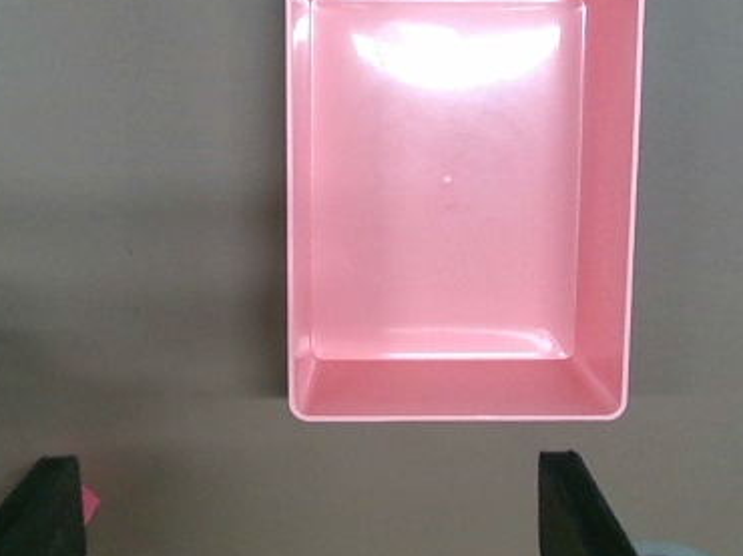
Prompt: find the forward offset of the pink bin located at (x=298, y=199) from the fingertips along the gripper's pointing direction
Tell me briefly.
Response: 397 millimeters along the approach axis.

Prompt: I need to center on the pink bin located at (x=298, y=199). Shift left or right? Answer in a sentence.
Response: It's left for the pink bin located at (x=298, y=199).

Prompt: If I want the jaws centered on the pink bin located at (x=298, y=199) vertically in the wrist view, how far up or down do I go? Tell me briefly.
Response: Should be 1 millimeter up.

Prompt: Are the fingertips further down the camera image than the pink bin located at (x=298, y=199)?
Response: Yes.

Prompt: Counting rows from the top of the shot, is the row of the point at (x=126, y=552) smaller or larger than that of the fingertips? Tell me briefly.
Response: The row number is larger for the point at (x=126, y=552).

